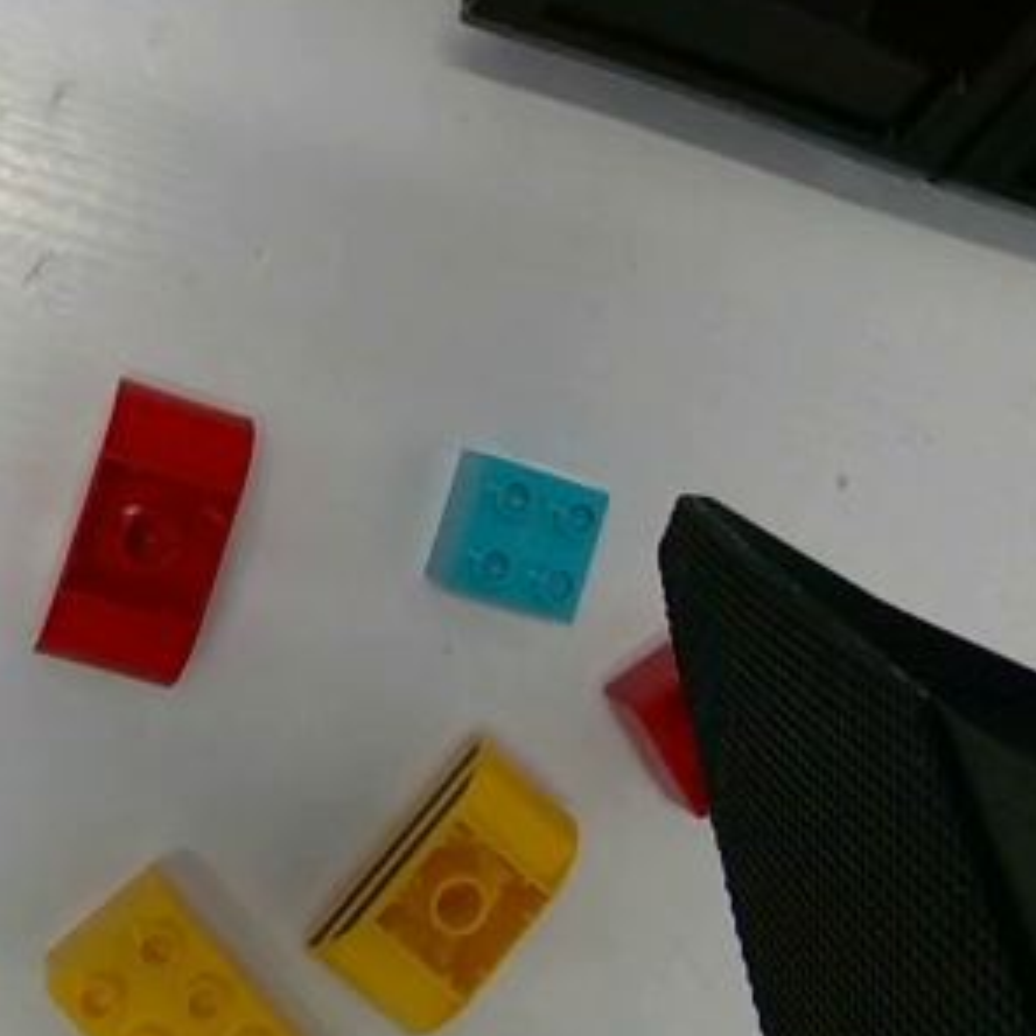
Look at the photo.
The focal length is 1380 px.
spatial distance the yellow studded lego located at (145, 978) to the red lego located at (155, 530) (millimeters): 96
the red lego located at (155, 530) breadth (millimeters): 31
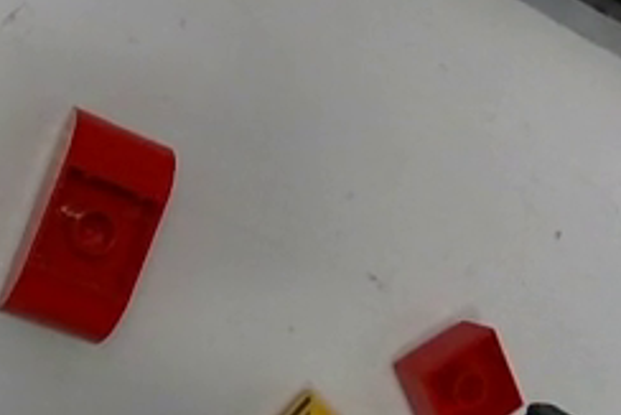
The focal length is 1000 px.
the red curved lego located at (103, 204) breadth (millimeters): 33
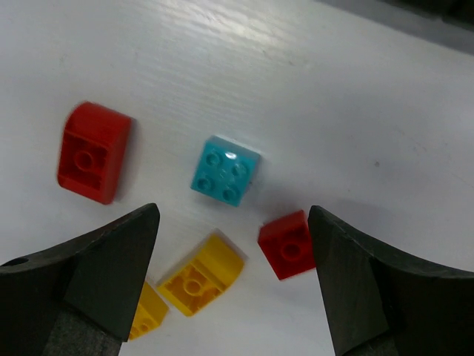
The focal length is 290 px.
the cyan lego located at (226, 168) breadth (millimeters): 31
